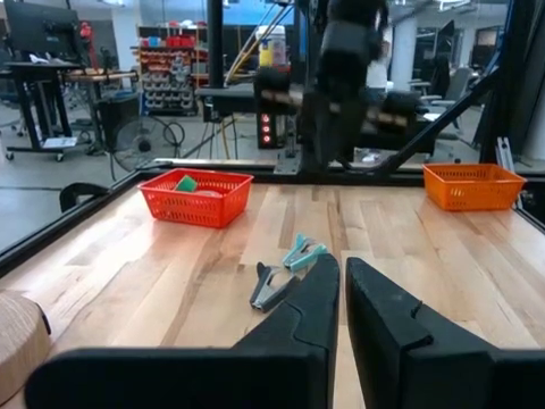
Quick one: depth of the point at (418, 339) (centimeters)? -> It's roughly 5.8 centimeters from the lens.
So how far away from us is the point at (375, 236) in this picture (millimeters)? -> Around 522 millimeters.
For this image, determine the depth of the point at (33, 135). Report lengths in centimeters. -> The camera is 336.3 centimeters from the point at (33, 135).
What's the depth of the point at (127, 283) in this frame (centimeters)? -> 43.2 centimeters, roughly.
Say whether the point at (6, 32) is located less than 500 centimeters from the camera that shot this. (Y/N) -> Y
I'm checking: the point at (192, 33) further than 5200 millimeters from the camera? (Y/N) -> N
